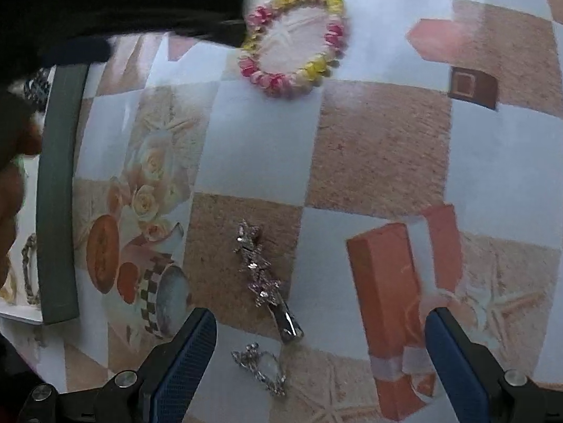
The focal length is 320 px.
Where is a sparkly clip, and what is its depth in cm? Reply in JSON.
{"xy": [262, 283], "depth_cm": 14.8}
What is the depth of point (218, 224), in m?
0.17
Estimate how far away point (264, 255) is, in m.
0.16
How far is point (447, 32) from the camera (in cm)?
14.2
